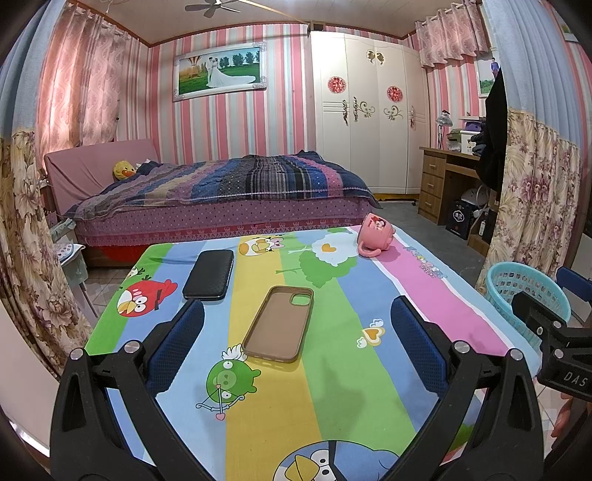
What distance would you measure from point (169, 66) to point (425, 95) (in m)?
3.566

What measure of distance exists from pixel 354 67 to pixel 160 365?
2.934 metres

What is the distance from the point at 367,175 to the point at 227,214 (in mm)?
1960

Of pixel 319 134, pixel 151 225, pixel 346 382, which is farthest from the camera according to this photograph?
pixel 319 134

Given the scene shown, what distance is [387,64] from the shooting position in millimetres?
2063

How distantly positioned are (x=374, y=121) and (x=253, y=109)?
156.8 cm

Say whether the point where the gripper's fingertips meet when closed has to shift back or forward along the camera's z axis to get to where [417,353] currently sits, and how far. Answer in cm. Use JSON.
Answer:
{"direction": "back", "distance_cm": 5.4}

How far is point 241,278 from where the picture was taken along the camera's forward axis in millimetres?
426

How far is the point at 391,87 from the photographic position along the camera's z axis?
2.189 meters

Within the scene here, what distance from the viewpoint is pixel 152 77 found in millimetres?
2223

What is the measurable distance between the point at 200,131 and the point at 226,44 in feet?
4.435

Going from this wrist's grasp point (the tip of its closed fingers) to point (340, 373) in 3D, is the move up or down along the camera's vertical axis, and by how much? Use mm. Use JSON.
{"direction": "down", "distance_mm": 130}

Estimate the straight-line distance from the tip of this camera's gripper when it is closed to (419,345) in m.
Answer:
0.075

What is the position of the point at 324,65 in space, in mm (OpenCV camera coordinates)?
(324, -1922, 2048)

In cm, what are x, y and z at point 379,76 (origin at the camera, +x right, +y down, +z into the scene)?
(100.8, -191.6, 213.0)

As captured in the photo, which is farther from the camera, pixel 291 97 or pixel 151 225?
pixel 291 97

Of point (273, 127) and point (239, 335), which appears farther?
point (273, 127)

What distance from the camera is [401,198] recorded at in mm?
2741

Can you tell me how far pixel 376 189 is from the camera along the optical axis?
8.771 ft

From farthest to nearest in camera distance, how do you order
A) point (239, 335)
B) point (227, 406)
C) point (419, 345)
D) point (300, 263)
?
point (300, 263)
point (239, 335)
point (227, 406)
point (419, 345)

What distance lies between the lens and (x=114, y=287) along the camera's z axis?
1.105 metres

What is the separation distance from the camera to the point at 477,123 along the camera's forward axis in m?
1.423

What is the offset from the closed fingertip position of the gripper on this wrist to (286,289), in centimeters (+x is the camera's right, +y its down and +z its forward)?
(-1.6, 5.7, 25.2)

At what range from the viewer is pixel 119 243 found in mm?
1158

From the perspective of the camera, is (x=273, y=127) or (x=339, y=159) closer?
(x=339, y=159)

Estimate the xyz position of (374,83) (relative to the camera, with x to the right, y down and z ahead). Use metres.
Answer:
(0.930, -1.808, 2.167)

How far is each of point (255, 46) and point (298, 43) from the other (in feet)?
1.968
